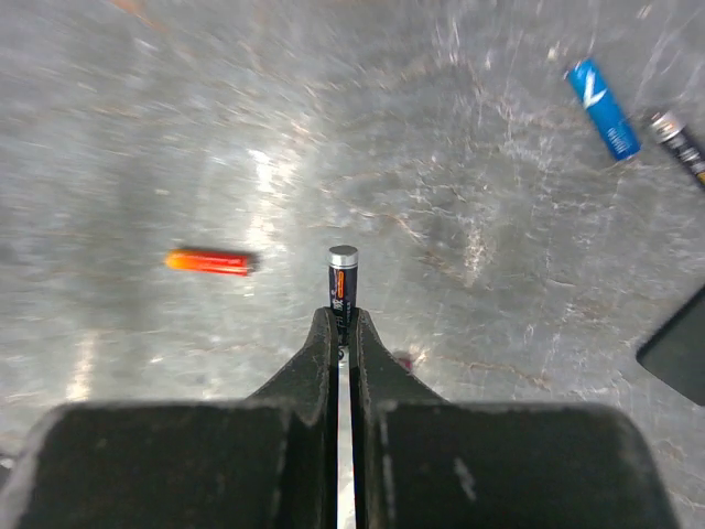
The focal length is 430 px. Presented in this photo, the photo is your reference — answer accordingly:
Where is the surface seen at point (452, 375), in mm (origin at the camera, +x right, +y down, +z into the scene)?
(51, 55, 215)

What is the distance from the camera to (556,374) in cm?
20.5

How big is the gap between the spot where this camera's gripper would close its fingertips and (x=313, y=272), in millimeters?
70

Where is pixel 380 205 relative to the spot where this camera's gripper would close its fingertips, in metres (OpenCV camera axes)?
(0.016, -0.046, 0.052)

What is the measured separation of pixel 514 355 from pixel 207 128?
0.606 ft

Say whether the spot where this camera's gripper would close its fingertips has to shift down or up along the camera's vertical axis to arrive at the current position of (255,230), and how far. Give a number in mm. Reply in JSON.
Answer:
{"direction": "up", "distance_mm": 35}

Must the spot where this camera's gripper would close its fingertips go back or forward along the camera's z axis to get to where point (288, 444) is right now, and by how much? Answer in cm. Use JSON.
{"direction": "back", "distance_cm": 11.4}

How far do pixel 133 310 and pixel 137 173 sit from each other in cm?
7.7

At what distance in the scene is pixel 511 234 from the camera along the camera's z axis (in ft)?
0.634

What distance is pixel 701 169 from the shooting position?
0.166 meters

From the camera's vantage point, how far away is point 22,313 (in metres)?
0.258

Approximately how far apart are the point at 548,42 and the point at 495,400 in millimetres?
166

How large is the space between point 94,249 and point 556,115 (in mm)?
242

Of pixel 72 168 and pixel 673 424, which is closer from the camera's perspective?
pixel 673 424

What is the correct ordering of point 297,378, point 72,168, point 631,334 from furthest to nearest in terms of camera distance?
point 72,168, point 631,334, point 297,378

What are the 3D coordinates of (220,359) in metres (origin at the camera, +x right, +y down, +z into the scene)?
(-0.072, 0.053, 0.239)

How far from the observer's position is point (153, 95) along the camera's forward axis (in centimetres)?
20.9

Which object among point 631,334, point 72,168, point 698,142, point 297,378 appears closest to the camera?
point 297,378

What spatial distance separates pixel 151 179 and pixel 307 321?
0.357ft

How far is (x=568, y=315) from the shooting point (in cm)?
19.7

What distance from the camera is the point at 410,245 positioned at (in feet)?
0.667

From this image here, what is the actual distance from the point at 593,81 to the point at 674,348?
0.396 feet

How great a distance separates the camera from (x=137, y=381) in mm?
254

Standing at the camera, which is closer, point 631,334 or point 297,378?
point 297,378

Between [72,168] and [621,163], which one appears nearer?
[621,163]

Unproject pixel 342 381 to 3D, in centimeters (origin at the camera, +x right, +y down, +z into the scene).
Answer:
(-0.2, 2.3, 8.5)

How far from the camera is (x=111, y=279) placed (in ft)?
0.787
